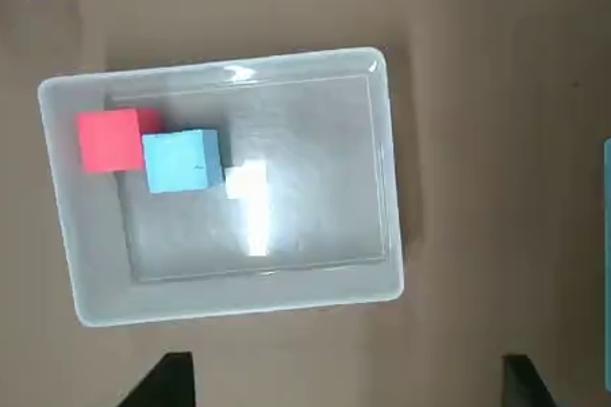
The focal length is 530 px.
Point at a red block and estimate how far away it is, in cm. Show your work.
Position in the image: (111, 134)
Endpoints: (118, 109), (123, 171)
Apparent size = sqrt((123 - 118)**2 + (171 - 109)**2) = 62 px
Real size ~ 6.2 cm
Distance from the camera = focal length * real size / apparent size = 530 * 6.2 / 62 = 53.0 cm
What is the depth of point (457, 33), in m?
0.577
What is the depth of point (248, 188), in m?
0.594
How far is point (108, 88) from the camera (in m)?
0.527
